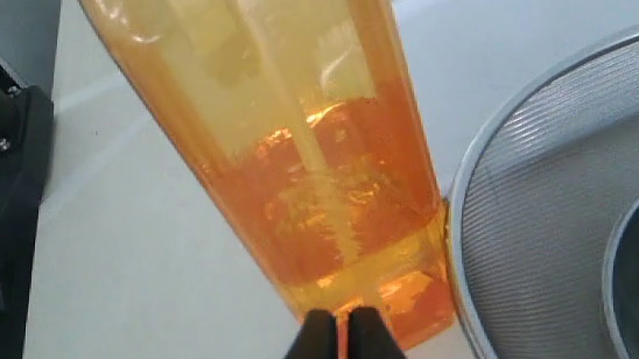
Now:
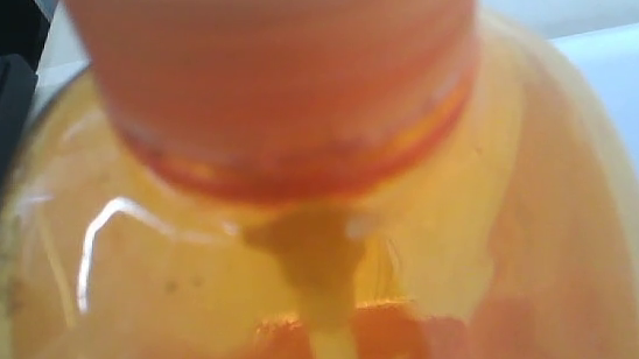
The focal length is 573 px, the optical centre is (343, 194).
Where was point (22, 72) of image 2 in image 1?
[40, 96]
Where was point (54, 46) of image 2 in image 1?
[59, 82]
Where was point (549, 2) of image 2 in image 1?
out of view
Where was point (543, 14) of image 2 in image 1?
out of view
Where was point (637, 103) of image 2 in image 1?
out of view
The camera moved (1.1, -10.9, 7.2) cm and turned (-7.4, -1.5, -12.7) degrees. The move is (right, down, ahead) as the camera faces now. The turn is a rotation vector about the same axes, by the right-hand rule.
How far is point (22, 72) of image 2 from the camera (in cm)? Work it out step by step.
Match in image 1: (40, 96)
Lens distortion: small
Without the rotation = (40, 96) rotated by (7.4, 1.5, 12.7) degrees = (85, -45)
Disparity in y = -45 - 72 = -117 px
Pixels from centre = -45 - 194 = -239 px
Depth = (focal length × move down - pixels from centre × move ahead) / disparity = (573 × (-10.9) - (-239) × 7.2) / (-117) = (-6245.7 - (-1720.8)) / (-117) = -4524.9 / (-117) = 38.7 cm
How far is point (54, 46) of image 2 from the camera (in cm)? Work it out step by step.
Match in image 1: (59, 82)
Lens distortion: small
Without the rotation = (59, 82) rotated by (7.4, 1.5, 12.7) degrees = (107, -56)
Disparity in y = -56 - 46 = -102 px
Pixels from centre = -56 - 194 = -250 px
Depth = (focal length × move down - pixels from centre × move ahead) / disparity = (573 × (-10.9) - (-250) × 7.2) / (-102) = (-6245.7 - (-1800)) / (-102) = -4445.7 / (-102) = 43.6 cm
